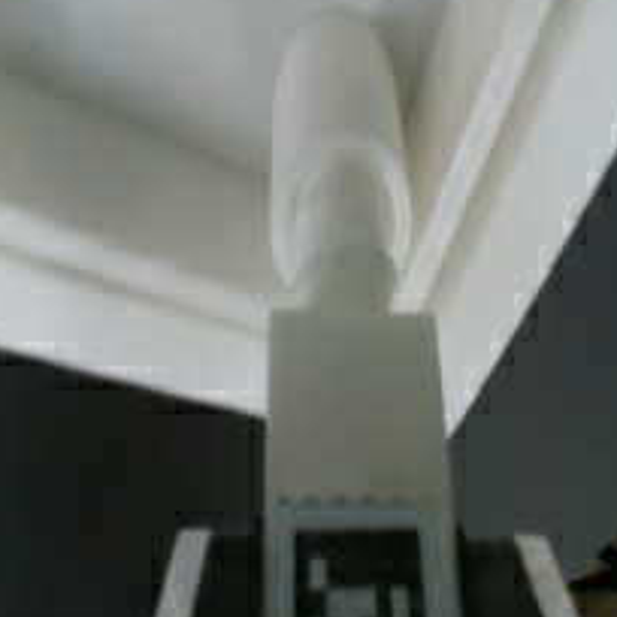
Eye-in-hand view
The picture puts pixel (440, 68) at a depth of 11.6 cm.
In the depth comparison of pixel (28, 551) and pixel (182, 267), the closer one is pixel (182, 267).
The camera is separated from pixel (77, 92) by 12.6 cm.
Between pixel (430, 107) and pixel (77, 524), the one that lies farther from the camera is pixel (77, 524).
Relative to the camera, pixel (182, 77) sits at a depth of 12.4 cm.
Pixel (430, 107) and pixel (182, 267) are 6.6 cm apart.
